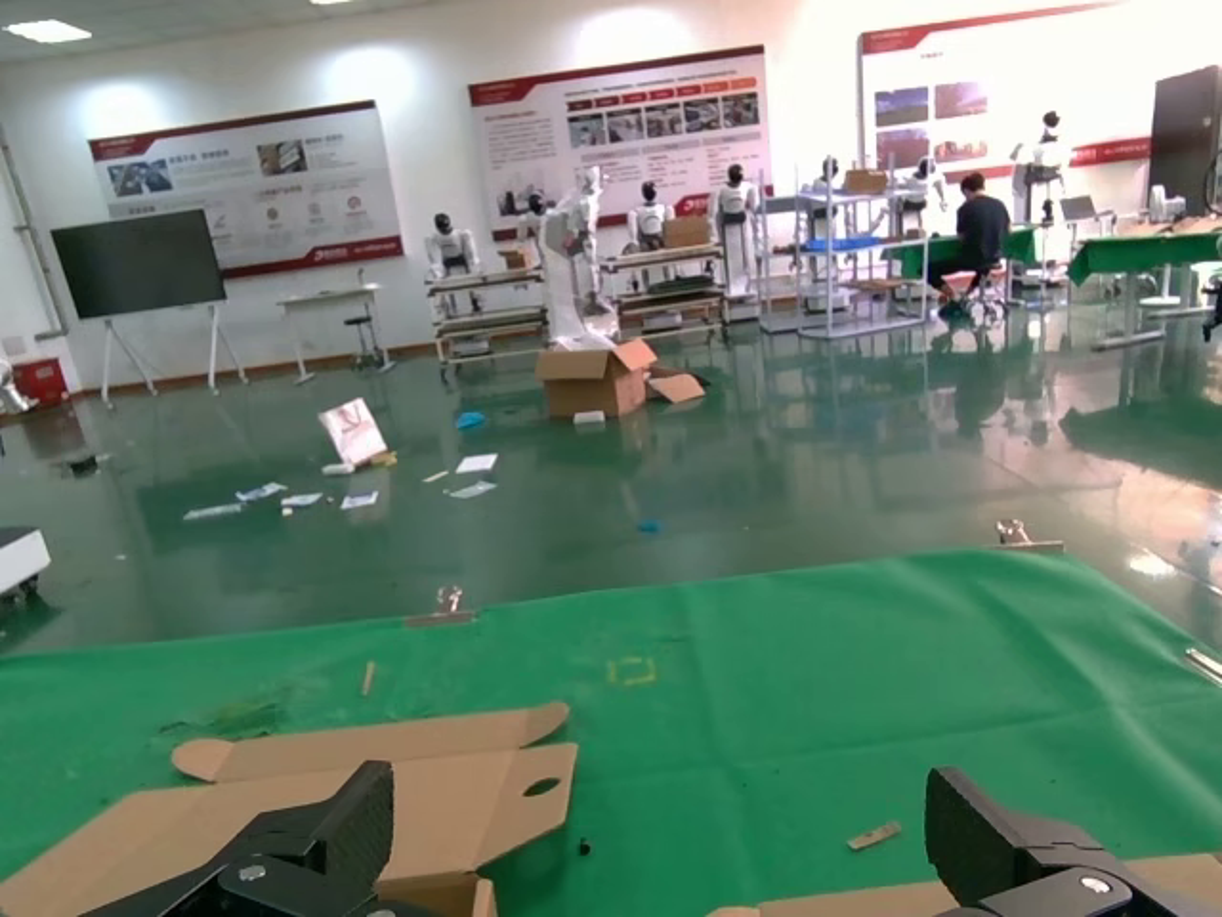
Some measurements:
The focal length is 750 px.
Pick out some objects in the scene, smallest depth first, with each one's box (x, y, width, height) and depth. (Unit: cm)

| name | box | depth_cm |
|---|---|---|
| open cardboard box | [0, 703, 577, 214] | 48.6 |
| white paper sheet | [454, 453, 44, 21] | 400.9 |
| flattened brown cardboard box | [537, 338, 120, 80] | 414.0 |
| white humanoid robot | [559, 166, 54, 151] | 533.4 |
| black display screen | [52, 210, 173, 109] | 607.3 |
| white humanoid robot | [897, 157, 52, 78] | 614.2 |
| white humanoid robot | [1012, 111, 59, 114] | 614.4 |
| wall poster board | [861, 2, 332, 176] | 621.1 |
| red box | [13, 357, 56, 52] | 630.0 |
| wall poster board | [90, 101, 315, 178] | 635.8 |
| wall poster board | [470, 46, 301, 187] | 656.1 |
| white humanoid robot | [426, 214, 57, 105] | 664.3 |
| white humanoid robot | [708, 164, 52, 132] | 664.9 |
| white humanoid robot | [628, 181, 48, 106] | 668.2 |

